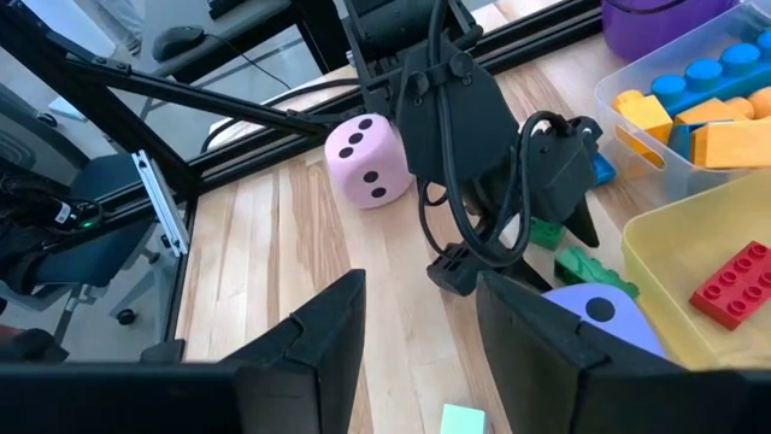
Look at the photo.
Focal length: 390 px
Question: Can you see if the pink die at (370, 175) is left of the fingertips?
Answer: yes

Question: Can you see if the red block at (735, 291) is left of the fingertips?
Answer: no

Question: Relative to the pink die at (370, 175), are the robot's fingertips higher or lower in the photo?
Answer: lower

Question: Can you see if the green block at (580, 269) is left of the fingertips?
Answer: no

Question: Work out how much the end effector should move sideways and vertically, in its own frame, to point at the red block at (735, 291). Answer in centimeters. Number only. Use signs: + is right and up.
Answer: 24.4, -9.4

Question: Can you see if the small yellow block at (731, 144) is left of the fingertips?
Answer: no

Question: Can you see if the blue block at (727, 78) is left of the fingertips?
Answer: no

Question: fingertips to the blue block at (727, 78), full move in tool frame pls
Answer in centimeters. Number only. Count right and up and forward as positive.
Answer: 29.9, 5.1, 28.3

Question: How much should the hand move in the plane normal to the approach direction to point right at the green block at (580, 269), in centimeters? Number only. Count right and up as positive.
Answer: 14.7, -9.5

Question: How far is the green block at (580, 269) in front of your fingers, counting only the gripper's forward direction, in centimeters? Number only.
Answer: 19.0

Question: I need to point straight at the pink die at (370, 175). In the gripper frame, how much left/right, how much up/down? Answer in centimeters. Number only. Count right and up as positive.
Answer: -3.0, -5.0

